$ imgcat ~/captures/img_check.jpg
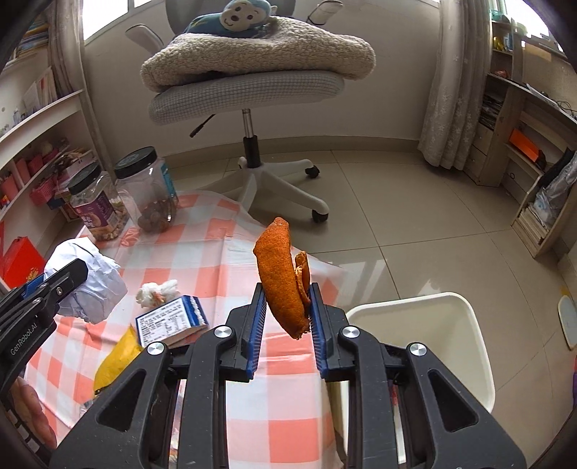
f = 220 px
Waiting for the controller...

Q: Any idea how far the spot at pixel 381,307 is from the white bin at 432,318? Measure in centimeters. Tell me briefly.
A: Straight line: 11 cm.
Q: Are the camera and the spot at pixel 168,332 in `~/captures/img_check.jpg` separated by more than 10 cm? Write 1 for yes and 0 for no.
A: 1
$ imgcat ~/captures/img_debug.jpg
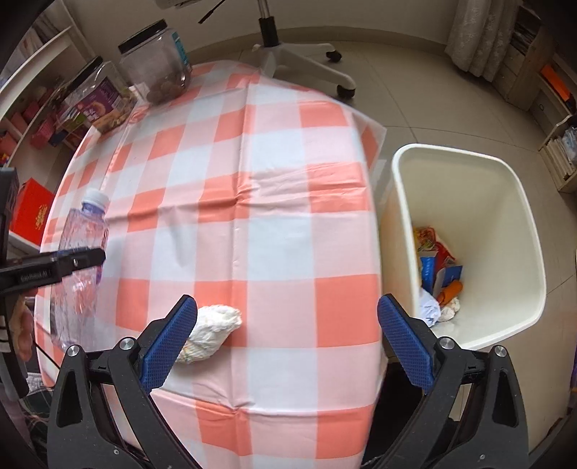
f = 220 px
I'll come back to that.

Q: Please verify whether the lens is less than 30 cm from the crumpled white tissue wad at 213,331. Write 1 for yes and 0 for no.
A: 1
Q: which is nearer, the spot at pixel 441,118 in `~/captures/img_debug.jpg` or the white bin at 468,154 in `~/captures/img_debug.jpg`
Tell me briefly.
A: The white bin at 468,154 in `~/captures/img_debug.jpg` is in front.
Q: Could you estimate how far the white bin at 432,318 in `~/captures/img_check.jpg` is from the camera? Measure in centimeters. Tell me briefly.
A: Estimated at 29 cm.
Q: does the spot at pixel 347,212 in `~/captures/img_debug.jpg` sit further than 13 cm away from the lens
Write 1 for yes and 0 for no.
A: 1
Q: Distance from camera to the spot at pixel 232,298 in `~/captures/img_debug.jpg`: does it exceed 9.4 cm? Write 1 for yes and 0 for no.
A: 1
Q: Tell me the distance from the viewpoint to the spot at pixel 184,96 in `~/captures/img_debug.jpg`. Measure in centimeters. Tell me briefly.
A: That's 30 cm.
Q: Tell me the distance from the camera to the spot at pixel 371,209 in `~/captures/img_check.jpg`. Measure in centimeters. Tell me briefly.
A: Approximately 84 cm.
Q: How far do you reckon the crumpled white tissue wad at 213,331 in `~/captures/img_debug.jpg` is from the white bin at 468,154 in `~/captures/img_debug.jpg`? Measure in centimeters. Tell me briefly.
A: My estimate is 34 cm.
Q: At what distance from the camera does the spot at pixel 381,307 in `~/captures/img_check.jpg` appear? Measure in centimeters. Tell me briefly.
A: Somewhere near 27 cm.
